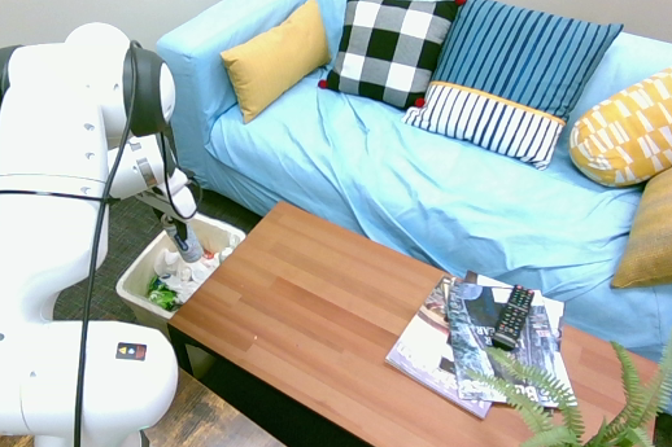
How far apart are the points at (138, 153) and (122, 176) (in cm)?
5.2
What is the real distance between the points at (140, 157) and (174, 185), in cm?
13.0
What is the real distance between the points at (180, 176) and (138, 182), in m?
0.135
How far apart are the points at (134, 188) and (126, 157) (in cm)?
6.0
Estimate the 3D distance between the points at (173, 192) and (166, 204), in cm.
6.3
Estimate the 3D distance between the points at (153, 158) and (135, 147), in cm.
4.2
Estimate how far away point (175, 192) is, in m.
1.084
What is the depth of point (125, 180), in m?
0.961
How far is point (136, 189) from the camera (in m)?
0.985
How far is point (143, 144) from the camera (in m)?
0.972
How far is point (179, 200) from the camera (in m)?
1.091
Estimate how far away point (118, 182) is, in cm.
95.7
